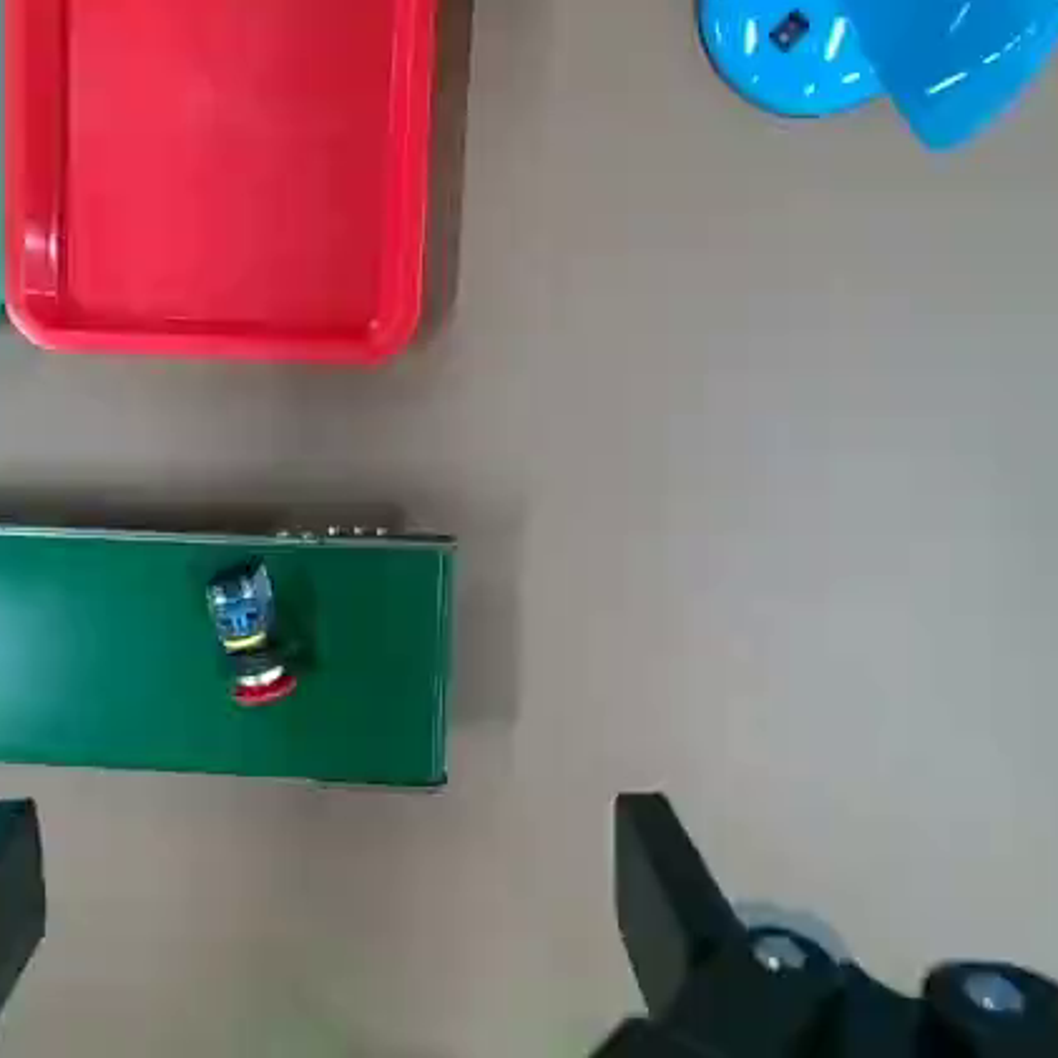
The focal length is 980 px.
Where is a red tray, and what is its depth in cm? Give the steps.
Pixel: (222, 13)
Edges: (6, 106), (428, 106)
Apparent span = 428 − 6 = 422 px
True span ≈ 25.9 cm
Distance = focal length × true span ÷ apparent span = 980 × 25.9 ÷ 422 = 60.1 cm
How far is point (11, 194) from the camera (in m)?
0.60
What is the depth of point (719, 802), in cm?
67.4
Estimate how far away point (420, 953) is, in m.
0.70
